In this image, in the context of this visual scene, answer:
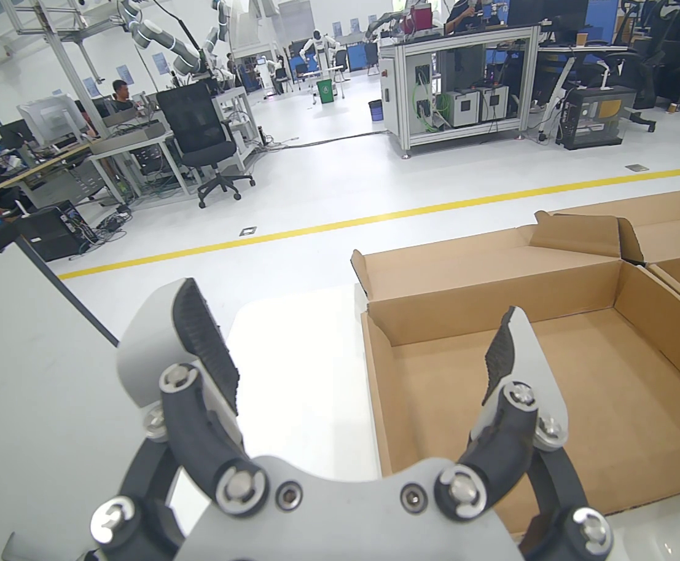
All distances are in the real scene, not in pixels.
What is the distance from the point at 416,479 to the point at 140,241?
10.371 ft

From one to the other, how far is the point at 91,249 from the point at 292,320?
3.228m

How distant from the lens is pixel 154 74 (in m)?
3.754

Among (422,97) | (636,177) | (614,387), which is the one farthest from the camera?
(422,97)

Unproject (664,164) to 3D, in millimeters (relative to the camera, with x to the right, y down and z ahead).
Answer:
(2427, -875, 1946)

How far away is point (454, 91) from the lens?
2.751 metres

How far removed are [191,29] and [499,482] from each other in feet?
16.173

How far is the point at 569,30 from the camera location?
2.185 m

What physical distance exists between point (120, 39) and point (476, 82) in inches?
172.78

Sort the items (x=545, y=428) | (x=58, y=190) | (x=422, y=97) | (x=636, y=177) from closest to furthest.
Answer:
1. (x=545, y=428)
2. (x=636, y=177)
3. (x=422, y=97)
4. (x=58, y=190)

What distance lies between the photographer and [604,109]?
2.291 meters

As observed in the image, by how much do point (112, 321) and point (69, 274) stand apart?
1.131 meters

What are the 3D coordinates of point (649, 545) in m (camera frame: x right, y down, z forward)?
(0.228, 0.195, 0.170)

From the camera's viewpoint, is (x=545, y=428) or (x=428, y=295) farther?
(x=428, y=295)

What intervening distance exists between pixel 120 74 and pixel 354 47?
3907mm

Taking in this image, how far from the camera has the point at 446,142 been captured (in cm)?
294.8

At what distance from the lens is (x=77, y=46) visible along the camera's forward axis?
3.270 meters

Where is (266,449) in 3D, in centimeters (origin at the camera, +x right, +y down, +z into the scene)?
(-8.0, 18.3, 31.0)

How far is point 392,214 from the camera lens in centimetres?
208.1

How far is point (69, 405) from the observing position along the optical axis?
0.443 metres

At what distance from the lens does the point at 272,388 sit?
1.215ft

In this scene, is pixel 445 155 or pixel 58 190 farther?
pixel 58 190

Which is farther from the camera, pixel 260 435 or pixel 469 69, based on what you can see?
pixel 469 69
